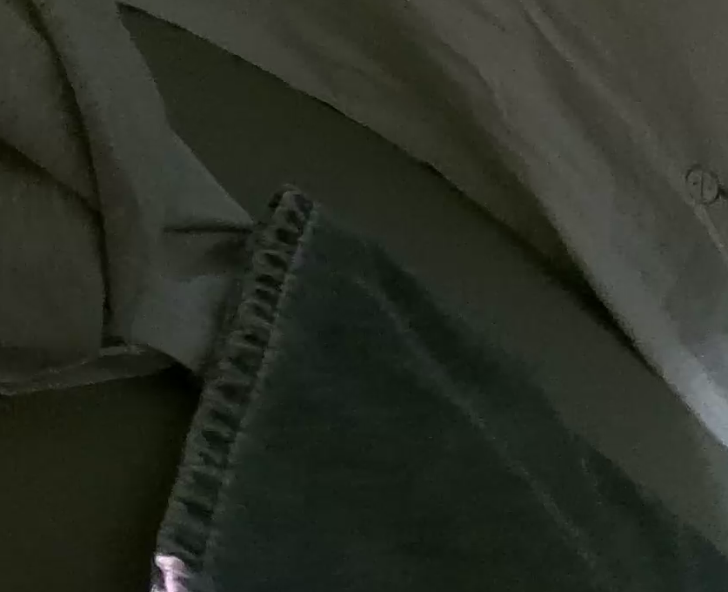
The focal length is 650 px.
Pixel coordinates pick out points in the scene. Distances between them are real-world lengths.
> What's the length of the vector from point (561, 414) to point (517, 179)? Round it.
19 centimetres
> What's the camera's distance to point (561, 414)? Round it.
34 centimetres
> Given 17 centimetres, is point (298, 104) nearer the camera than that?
no
